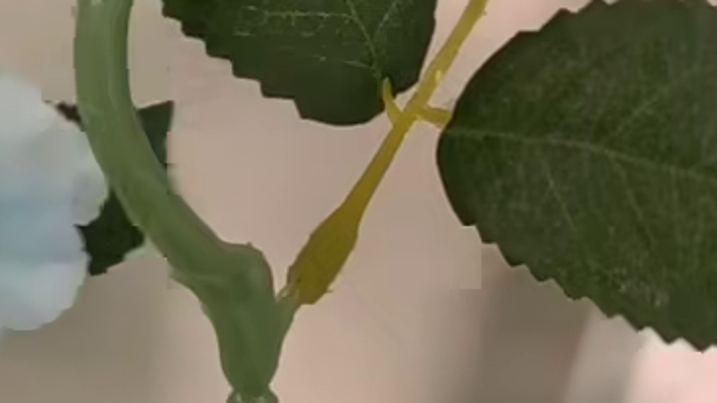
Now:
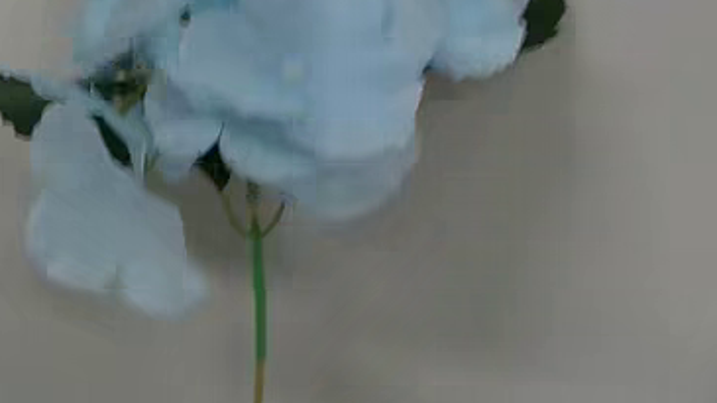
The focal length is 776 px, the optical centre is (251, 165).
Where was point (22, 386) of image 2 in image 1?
out of view
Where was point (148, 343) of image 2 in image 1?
out of view
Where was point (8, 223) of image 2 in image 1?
out of view
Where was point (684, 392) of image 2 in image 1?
out of view
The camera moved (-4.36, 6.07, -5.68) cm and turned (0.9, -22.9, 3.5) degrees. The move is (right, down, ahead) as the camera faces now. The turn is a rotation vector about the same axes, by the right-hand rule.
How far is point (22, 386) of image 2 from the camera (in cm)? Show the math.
In image 1: out of view, so can't triangulate
Depth ≈ 33.6 cm
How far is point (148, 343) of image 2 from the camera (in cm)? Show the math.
In image 1: out of view, so can't triangulate
Depth ≈ 31.3 cm
